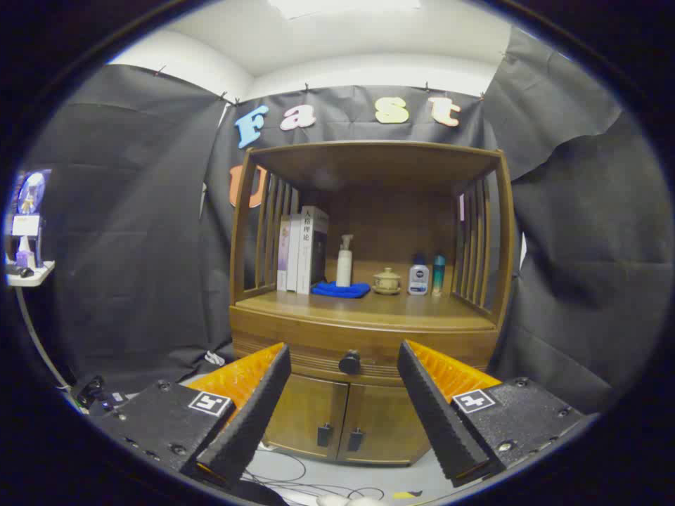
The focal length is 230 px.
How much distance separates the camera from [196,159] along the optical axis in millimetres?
958

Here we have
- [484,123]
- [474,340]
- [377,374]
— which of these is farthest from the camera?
[484,123]

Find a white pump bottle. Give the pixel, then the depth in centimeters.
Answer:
[344, 261], 68.3 centimeters

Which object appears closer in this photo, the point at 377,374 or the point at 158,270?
the point at 377,374

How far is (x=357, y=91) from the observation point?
1.078 metres

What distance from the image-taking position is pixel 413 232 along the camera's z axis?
2.237 ft

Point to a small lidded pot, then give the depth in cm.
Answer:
(386, 280), 62.8 cm

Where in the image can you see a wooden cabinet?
(366, 308)

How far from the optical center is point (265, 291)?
0.561 metres

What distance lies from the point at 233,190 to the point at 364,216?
81.7 cm

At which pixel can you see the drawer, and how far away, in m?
(310,345), 0.382 m

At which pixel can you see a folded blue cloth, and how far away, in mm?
(341, 292), 586 mm

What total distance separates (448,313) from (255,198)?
1051 mm

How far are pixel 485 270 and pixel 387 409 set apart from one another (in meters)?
0.393

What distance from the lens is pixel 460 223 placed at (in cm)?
60.8

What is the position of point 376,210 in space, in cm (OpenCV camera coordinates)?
(12.4, -15.7, 70.9)

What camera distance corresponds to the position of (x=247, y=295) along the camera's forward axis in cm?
47.8

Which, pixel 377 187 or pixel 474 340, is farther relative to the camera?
pixel 377 187

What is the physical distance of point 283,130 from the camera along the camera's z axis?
3.692ft

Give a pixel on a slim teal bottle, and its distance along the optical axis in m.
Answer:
(438,273), 0.644 m

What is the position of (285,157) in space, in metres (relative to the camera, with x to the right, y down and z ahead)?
(-0.116, -0.245, 0.453)

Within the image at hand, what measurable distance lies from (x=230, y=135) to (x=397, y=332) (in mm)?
1509

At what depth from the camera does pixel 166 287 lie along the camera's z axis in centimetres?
84.9
